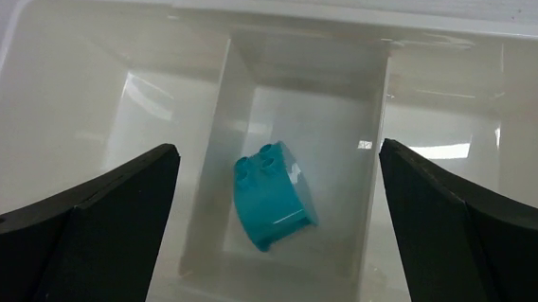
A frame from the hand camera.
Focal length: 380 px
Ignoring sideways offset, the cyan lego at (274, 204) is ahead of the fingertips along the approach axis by 0.6 centimeters.
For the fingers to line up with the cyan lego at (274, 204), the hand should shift 0.4 centimeters left.
